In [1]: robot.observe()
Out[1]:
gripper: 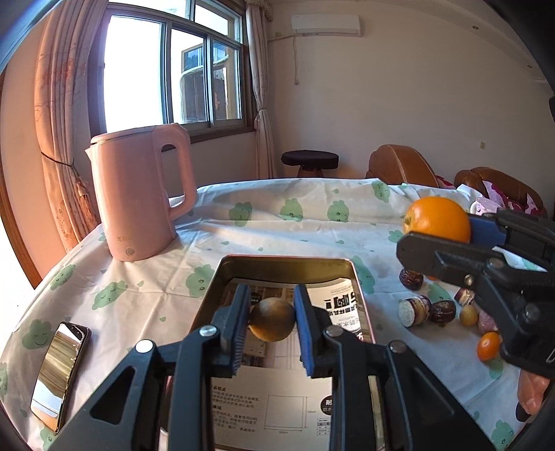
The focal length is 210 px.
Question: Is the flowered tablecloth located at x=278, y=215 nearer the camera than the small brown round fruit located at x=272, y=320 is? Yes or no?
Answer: no

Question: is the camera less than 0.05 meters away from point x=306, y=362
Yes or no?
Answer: no

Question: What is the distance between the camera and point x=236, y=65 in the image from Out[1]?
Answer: 1.682 meters

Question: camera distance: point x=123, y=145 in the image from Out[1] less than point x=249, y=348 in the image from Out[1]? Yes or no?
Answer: no

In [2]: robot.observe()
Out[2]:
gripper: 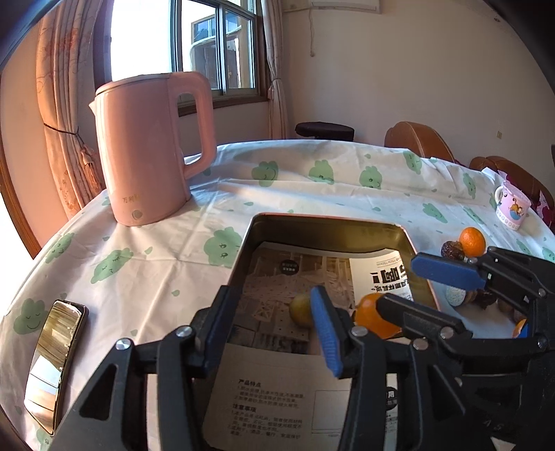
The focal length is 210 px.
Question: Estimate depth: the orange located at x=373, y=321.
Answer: 0.123 meters

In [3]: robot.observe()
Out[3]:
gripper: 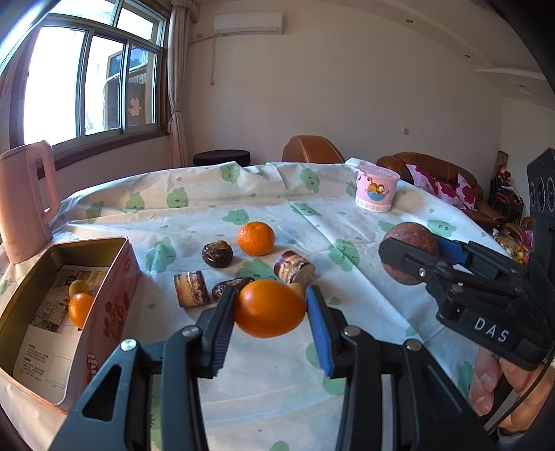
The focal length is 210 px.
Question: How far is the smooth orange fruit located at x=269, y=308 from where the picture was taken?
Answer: 0.099 meters

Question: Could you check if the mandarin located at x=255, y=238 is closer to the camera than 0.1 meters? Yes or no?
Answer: no

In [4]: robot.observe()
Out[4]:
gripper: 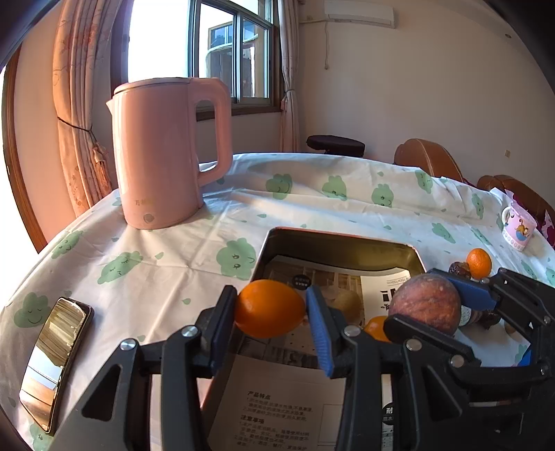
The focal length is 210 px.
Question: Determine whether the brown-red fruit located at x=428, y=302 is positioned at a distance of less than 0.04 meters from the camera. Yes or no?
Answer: no

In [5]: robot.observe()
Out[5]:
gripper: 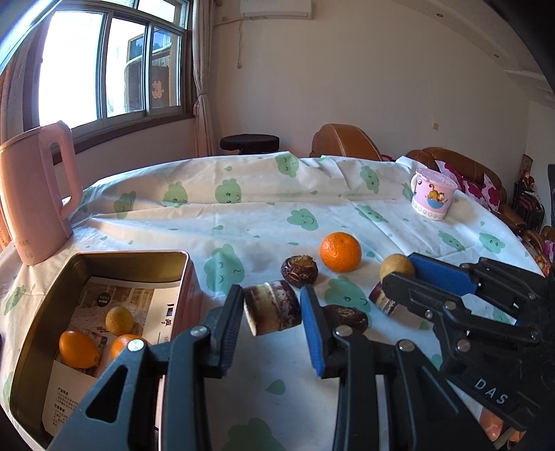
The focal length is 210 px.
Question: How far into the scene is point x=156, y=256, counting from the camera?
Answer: 0.171 meters

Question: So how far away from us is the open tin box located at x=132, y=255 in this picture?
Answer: 0.168 meters

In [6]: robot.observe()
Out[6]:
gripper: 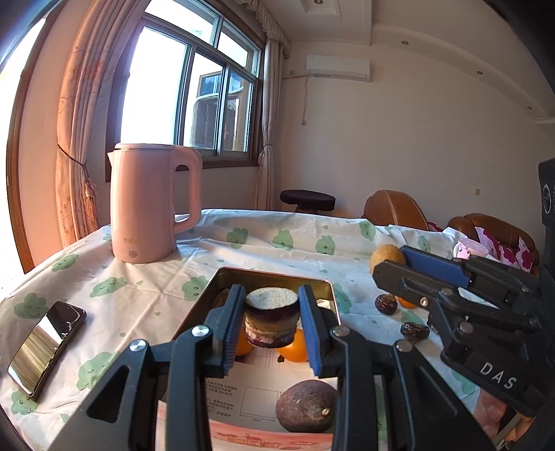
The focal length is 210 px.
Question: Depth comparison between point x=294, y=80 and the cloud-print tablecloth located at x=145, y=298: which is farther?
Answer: point x=294, y=80

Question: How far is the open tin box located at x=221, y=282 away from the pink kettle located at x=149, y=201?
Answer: 0.193 meters

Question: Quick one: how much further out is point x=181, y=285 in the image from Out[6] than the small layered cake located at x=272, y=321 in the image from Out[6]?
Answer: 0.185 meters

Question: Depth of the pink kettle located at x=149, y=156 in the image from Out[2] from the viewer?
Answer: 0.235 meters

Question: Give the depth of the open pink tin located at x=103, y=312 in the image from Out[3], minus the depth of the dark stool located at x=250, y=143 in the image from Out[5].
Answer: -1.695 meters

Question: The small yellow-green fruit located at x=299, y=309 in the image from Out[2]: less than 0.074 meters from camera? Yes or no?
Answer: no

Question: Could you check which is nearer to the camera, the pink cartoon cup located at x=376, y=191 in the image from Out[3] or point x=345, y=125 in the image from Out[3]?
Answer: the pink cartoon cup located at x=376, y=191 in the image from Out[3]

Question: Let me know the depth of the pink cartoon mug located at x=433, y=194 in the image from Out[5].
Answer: 0.318 meters

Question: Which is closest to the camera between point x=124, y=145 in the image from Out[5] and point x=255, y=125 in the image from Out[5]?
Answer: point x=124, y=145 in the image from Out[5]

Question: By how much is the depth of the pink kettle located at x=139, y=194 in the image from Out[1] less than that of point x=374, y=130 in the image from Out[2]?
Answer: 1.704 meters

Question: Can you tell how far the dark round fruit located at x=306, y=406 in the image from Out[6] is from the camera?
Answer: 0.109 meters

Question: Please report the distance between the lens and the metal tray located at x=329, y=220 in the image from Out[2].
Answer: 0.192 meters

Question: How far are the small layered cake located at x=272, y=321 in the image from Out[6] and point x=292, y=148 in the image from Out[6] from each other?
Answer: 2.652 meters

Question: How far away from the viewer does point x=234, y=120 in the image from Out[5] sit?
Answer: 2.181 meters

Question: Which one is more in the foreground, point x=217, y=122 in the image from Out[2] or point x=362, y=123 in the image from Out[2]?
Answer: point x=217, y=122 in the image from Out[2]

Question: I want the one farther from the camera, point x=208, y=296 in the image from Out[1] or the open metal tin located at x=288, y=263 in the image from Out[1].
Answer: the open metal tin located at x=288, y=263 in the image from Out[1]

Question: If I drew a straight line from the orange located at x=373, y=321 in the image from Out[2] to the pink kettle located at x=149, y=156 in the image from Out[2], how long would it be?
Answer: 0.306 meters

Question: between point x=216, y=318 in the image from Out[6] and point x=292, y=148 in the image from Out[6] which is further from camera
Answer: point x=292, y=148 in the image from Out[6]

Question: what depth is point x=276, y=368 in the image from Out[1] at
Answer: 0.164 meters

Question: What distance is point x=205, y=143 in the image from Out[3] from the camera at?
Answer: 2.299 meters

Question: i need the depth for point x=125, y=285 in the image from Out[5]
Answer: 0.183 meters

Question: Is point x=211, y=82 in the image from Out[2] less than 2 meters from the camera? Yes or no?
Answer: yes

